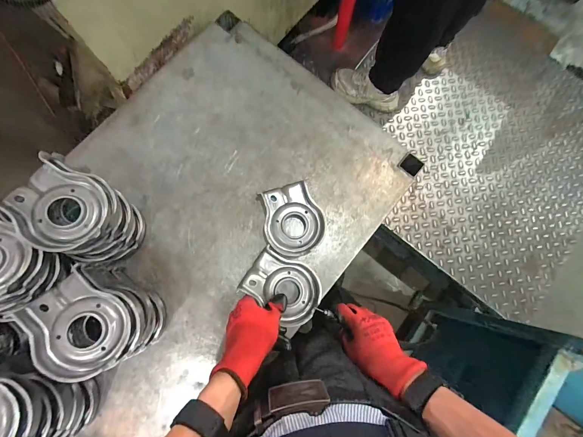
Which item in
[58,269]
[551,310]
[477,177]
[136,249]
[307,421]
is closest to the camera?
[307,421]

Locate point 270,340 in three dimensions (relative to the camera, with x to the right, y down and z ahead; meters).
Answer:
(-0.027, 0.160, 0.355)

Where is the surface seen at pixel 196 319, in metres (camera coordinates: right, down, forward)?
(-0.156, 0.166, 0.447)

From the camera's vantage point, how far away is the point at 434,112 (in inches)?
40.07

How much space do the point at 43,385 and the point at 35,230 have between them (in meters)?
0.195

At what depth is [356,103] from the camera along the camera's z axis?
986 millimetres

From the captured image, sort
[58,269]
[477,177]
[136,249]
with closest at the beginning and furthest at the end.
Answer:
[58,269]
[136,249]
[477,177]

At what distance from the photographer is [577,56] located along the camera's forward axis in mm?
1184

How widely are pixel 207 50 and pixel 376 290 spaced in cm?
109.9

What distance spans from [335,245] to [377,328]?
0.146 m

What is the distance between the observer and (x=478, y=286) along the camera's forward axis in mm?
944

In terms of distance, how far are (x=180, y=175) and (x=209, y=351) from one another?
301 millimetres

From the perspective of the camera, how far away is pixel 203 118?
0.506 metres

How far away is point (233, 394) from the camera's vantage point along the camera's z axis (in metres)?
0.290

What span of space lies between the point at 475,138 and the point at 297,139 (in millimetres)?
841

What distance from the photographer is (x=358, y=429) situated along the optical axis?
0.937ft

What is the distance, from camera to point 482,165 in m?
0.985

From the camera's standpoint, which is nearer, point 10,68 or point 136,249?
point 136,249

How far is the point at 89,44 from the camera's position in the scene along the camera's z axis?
43.3 centimetres

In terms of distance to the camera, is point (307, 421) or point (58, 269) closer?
point (307, 421)

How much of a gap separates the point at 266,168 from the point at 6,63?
1385 millimetres

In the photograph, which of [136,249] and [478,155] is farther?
[478,155]

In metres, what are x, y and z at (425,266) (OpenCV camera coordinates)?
(0.589, 0.213, 1.199)
